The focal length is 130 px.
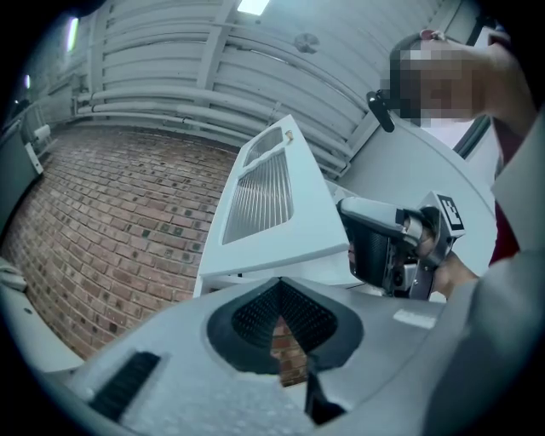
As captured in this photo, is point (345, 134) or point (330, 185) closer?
point (330, 185)

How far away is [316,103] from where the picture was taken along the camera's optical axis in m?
1.13

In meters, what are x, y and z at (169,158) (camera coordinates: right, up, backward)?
(-0.825, 0.456, -0.786)

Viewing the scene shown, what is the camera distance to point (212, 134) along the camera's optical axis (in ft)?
3.80

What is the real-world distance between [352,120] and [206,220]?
1.93 meters

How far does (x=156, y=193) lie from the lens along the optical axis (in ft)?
1.99

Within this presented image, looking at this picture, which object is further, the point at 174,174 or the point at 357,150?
the point at 357,150

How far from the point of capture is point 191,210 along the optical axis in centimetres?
65.5

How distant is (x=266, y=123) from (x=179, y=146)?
2.749 ft

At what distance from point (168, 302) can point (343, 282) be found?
705 mm

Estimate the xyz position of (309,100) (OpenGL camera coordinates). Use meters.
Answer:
(0.387, 1.303, -1.109)

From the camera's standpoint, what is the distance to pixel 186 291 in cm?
44.1

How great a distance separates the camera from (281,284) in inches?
3.99

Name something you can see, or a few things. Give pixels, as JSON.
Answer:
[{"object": "ribbed glass panel", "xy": [264, 192]}]

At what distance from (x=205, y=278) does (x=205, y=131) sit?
1.51m

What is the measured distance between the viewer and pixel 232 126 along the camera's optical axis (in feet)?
3.49

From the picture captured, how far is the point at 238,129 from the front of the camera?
109.4cm

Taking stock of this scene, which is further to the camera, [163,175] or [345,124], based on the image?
[345,124]
